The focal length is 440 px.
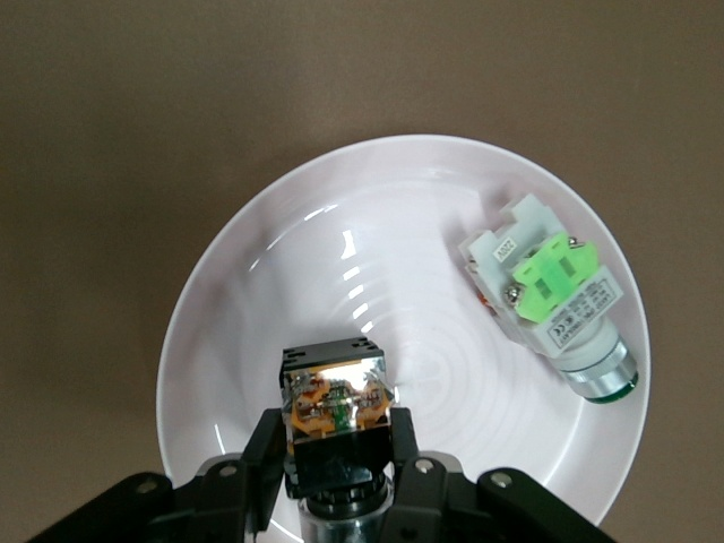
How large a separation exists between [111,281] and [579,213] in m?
0.170

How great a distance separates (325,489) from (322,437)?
16 millimetres

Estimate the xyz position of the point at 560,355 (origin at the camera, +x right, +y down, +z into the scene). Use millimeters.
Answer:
(73, 31, 162)

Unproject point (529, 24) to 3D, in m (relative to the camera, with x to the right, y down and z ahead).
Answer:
(0.066, -0.100, 0.174)

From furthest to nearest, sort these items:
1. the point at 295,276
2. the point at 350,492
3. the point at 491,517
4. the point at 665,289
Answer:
the point at 665,289
the point at 295,276
the point at 350,492
the point at 491,517

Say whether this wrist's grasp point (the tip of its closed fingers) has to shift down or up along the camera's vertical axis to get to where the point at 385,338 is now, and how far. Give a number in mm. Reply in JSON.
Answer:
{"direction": "up", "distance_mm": 34}

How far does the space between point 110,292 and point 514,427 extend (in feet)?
0.543

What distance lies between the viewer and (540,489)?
0.343 ft

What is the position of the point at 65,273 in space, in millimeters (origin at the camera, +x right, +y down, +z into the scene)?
(-102, 0, 148)

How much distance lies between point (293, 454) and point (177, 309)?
0.059 metres

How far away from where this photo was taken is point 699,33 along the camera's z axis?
0.620 ft

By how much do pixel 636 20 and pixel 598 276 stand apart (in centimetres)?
11.6

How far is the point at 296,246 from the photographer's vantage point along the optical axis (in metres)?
0.159

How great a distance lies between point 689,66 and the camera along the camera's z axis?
0.189 meters

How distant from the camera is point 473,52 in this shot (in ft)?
0.558

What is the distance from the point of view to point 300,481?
135mm

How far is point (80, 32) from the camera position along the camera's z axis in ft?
0.470

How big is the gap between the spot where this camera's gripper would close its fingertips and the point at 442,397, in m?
0.045

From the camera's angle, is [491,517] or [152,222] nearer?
[491,517]

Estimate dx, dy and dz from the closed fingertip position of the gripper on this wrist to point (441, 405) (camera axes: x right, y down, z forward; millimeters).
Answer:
(42, -6, 13)

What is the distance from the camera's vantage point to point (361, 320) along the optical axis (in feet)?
0.550

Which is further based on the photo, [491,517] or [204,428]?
[204,428]

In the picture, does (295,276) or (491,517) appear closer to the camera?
(491,517)

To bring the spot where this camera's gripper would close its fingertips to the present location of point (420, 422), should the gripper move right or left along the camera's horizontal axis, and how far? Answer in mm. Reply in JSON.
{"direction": "right", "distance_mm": 33}

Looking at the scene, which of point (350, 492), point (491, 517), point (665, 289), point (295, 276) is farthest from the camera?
point (665, 289)

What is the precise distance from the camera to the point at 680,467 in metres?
0.206

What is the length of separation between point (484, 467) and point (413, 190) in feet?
0.389
